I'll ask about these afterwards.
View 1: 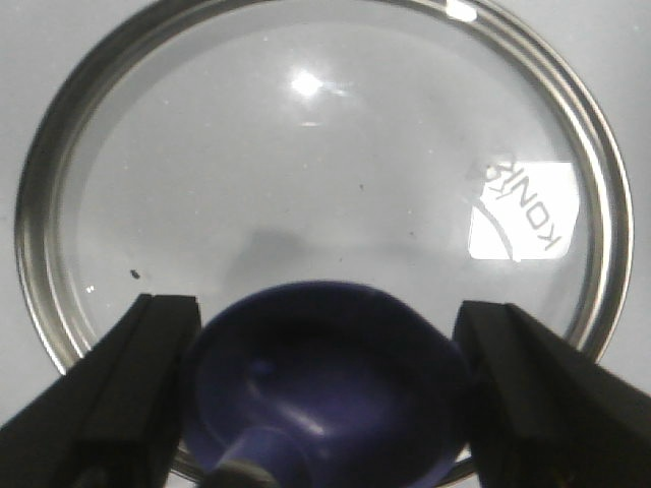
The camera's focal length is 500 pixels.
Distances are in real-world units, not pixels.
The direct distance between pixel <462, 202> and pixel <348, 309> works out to 7 cm.
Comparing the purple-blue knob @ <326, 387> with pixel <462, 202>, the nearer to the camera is the purple-blue knob @ <326, 387>.
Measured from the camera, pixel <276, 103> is 14 cm away.
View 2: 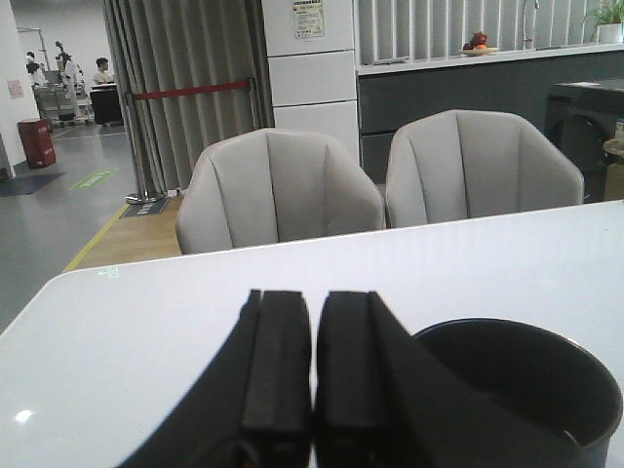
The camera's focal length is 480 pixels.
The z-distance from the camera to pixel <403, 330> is 9 cm.
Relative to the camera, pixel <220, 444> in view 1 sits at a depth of 9 cm.
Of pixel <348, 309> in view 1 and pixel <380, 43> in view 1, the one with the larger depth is pixel <380, 43> in view 1.
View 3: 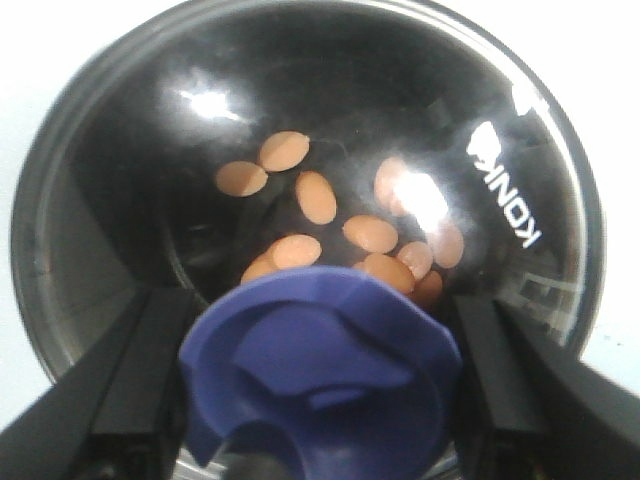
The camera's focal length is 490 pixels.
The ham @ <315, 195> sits 23 cm from the camera.
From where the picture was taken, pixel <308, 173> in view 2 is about 120 cm away.
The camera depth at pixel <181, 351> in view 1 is 9 cm.
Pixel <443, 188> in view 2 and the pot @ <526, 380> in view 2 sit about 83 cm from each other.
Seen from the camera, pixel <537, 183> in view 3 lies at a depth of 17 cm.
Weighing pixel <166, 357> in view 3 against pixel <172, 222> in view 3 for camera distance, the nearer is pixel <166, 357> in view 3.
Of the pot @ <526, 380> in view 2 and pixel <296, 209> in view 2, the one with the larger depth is pixel <296, 209> in view 2.
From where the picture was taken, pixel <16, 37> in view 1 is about 13 cm away.
